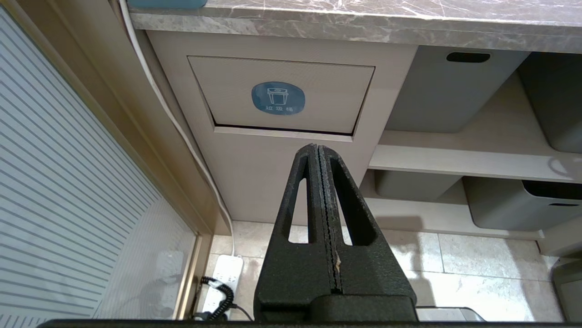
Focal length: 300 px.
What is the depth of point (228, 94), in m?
0.561
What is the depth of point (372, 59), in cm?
45.3
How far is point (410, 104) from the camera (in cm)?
70.2
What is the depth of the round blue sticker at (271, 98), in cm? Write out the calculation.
Actual span ≈ 10.0 cm
Edges: (252, 98), (304, 98)
Span in pixels = 304 − 252 = 52 px
Distance = focal length × actual span ÷ span in pixels = 300 × 10.0 ÷ 52 = 57.7 cm
